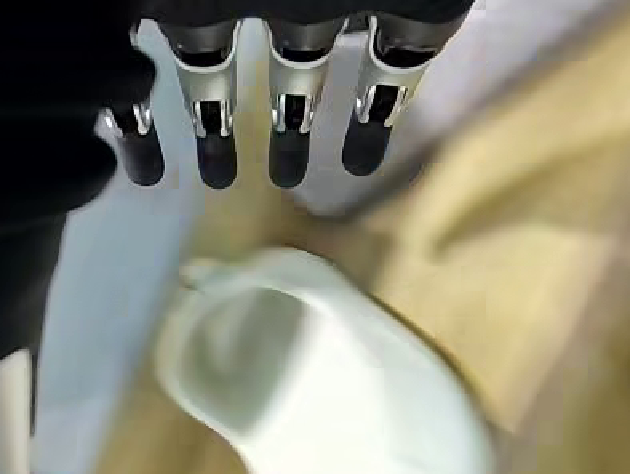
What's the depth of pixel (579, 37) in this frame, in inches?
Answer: Approx. 8.0in.
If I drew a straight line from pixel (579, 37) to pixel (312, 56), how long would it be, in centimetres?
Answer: Approx. 12.3cm.
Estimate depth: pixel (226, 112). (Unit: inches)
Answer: Approx. 6.1in.
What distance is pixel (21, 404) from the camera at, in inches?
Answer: Approx. 2.5in.
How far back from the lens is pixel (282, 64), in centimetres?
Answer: Approx. 13.8cm.
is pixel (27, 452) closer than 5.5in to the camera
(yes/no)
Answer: Yes.
